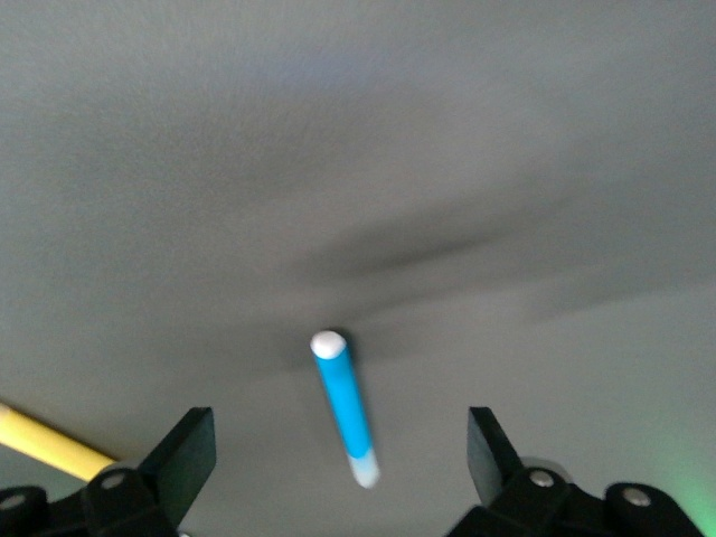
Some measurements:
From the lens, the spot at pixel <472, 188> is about 0.160 m away.
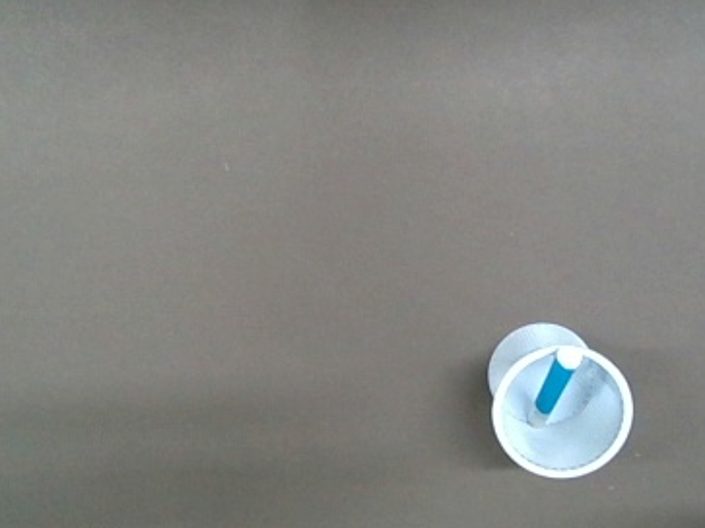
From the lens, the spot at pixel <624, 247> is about 0.555 m away.
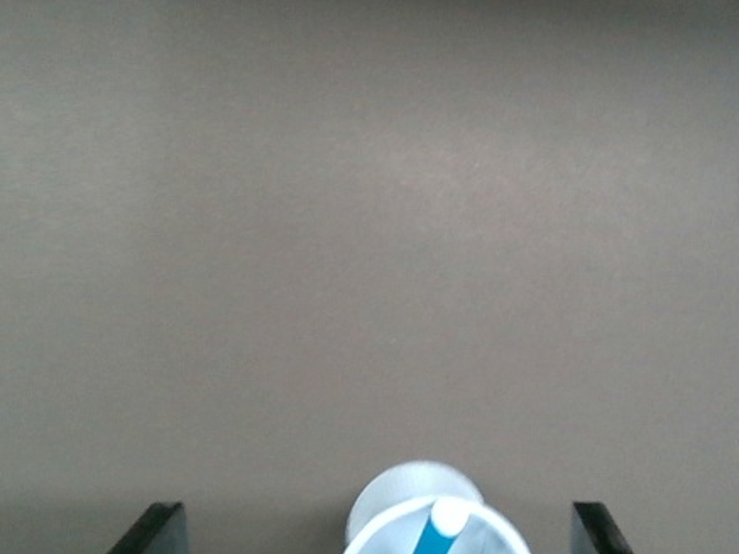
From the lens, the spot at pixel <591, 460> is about 0.375 m away.
